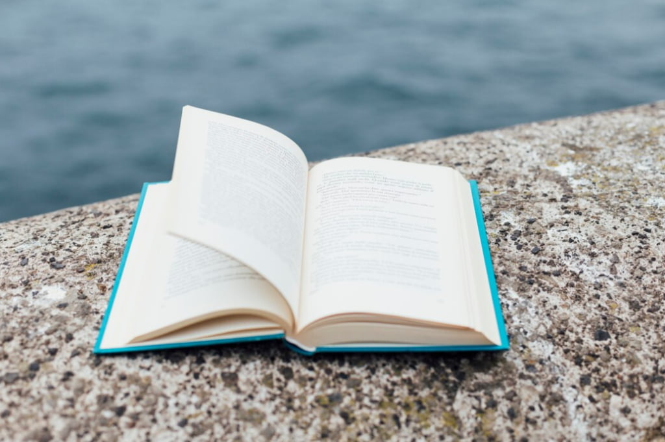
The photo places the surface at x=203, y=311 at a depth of 25 in.
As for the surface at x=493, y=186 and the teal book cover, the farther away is the surface at x=493, y=186.
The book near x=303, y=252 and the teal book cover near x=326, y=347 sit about 3 in from each other.
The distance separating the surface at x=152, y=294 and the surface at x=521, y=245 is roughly 12 in.
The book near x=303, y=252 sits 27 in from the camera.
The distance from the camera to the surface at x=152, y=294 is 26 in.
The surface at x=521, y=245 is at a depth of 30 in.
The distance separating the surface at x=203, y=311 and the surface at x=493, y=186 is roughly 13 in.
